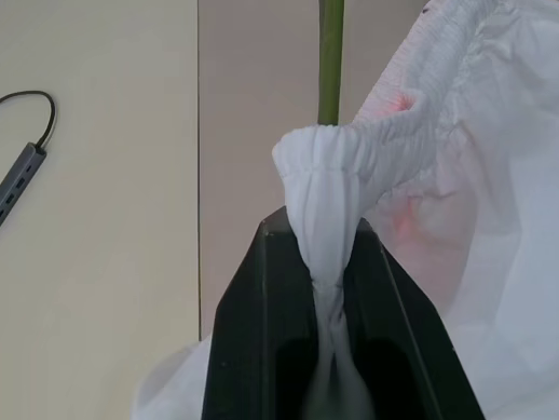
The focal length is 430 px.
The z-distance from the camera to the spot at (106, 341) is 33 centimetres.
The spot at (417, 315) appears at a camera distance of 6 centimetres.
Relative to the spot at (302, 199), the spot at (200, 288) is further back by 23 centimetres.
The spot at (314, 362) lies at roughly 6 centimetres from the camera.
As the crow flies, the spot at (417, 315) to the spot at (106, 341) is 32 centimetres.
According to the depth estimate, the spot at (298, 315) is 6 centimetres from the camera.
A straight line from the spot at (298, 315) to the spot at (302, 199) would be 2 centimetres long.
